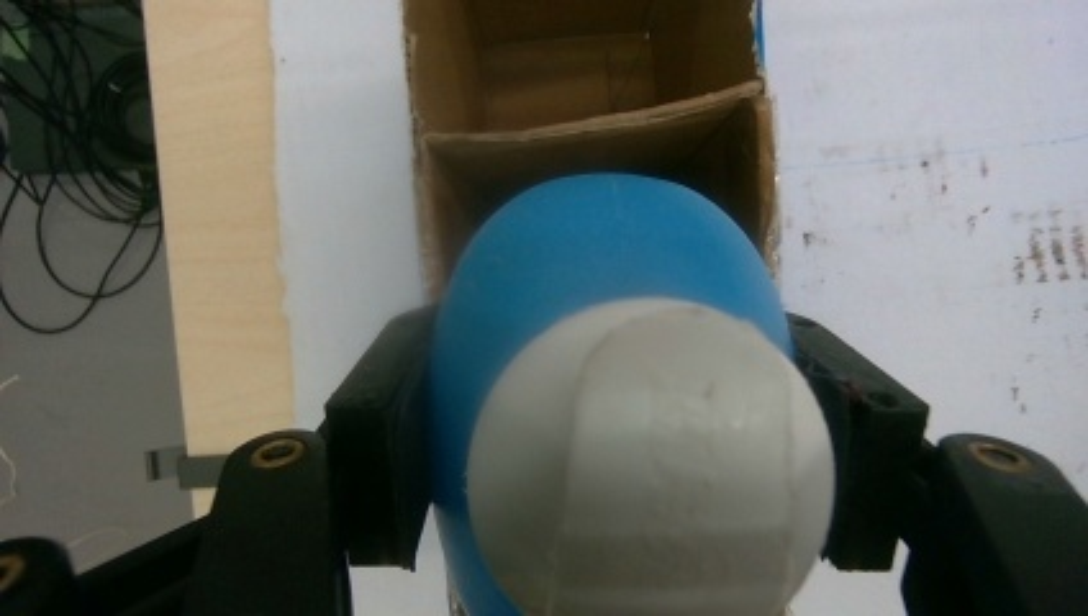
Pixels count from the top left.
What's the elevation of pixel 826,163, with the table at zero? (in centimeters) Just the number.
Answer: 0.0
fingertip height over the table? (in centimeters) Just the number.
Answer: 20.8
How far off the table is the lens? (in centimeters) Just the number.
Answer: 32.2
